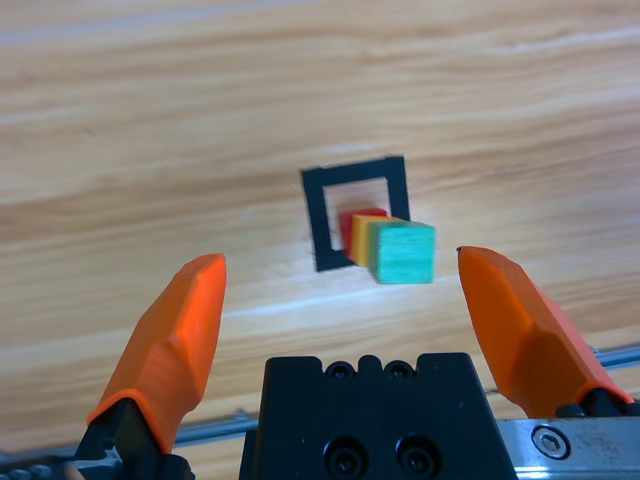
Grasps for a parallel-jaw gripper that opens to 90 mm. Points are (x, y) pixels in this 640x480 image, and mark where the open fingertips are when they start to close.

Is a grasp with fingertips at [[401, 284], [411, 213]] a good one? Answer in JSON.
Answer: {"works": true}

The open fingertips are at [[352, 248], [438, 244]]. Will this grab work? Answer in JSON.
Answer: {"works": true}

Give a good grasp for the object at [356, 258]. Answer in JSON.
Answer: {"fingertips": [[378, 292], [407, 204]]}

